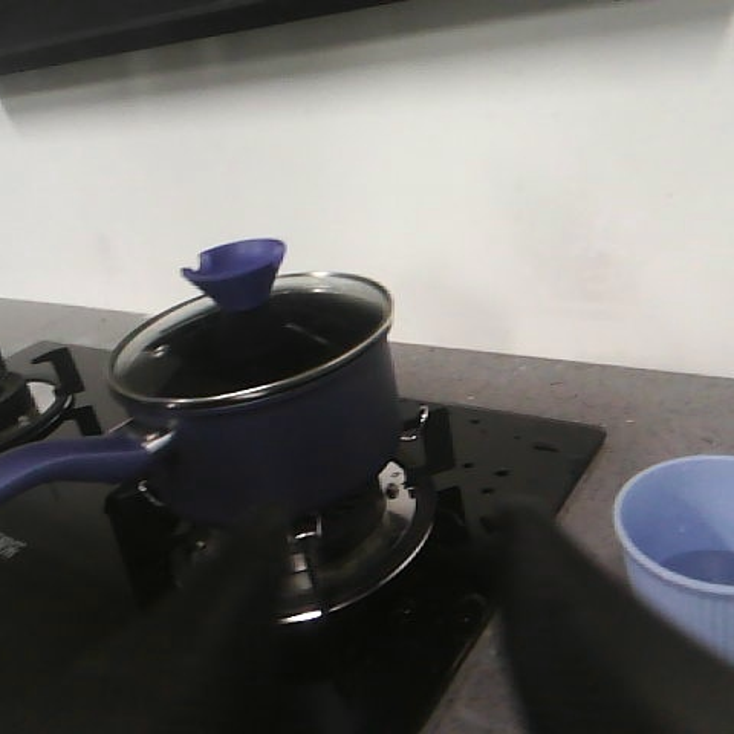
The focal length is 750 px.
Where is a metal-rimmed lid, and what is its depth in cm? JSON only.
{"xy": [308, 305], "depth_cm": 47.2}
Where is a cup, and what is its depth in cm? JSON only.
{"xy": [733, 542], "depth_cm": 33.5}
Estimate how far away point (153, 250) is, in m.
0.884
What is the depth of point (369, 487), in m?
0.472
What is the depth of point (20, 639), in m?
0.460
